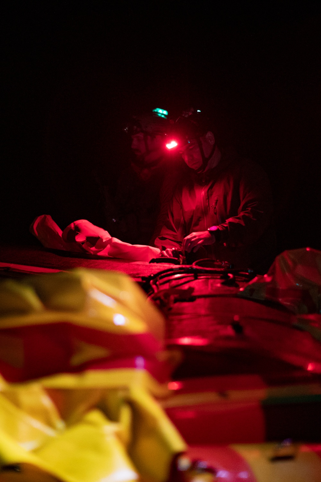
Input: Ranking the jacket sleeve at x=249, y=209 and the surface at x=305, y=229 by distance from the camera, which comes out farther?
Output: The surface at x=305, y=229.
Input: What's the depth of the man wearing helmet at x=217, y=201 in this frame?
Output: 2.33 m.
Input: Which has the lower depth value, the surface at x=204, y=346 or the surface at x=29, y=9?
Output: The surface at x=204, y=346.
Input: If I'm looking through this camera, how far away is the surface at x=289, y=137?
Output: 2.83 m.
